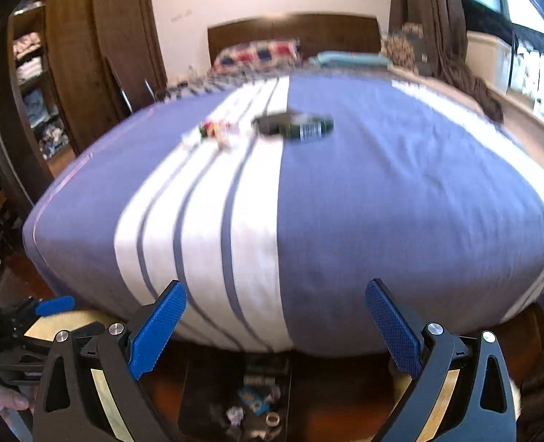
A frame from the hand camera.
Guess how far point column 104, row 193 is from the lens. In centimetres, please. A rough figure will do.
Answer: 30 cm
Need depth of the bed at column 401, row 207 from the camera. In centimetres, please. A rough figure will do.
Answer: 18 cm
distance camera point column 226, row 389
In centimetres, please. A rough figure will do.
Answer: 45 cm
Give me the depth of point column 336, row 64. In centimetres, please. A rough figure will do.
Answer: 118 cm
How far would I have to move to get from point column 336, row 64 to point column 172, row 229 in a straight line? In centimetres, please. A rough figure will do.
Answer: 153 cm
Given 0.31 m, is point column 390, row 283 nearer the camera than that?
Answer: yes
